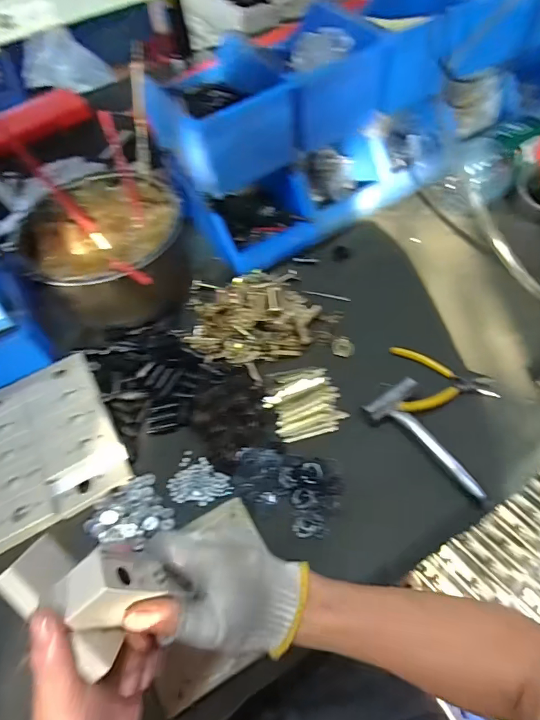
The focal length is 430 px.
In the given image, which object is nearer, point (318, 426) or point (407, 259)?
point (318, 426)

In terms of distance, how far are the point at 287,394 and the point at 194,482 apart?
16.7 centimetres

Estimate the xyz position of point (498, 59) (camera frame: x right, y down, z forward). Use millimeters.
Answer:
(363, -478, 682)

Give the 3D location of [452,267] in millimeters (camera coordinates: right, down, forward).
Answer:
(293, -148, 688)

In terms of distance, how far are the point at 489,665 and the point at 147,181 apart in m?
0.717

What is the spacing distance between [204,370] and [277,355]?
107mm

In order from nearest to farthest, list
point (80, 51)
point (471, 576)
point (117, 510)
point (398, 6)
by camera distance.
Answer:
point (117, 510) → point (398, 6) → point (471, 576) → point (80, 51)

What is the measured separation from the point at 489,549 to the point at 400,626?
22.91 inches

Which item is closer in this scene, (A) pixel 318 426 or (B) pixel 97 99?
(A) pixel 318 426

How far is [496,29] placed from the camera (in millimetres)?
644

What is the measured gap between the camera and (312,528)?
49.2 cm

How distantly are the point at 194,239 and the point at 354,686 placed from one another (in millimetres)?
642

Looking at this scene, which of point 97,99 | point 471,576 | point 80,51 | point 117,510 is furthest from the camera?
point 80,51

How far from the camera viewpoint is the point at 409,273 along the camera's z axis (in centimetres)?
68.9

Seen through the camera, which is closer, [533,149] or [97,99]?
[533,149]

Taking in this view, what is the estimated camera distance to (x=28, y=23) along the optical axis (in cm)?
34.6

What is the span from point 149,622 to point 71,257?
1.736 feet

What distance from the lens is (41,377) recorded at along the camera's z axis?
2.014 ft

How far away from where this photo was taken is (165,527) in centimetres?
50.2

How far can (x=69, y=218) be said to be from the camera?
0.666 metres

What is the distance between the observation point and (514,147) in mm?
712

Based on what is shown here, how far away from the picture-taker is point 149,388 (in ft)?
1.945

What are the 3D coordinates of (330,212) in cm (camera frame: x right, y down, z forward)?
(10.2, -24.9, 72.4)
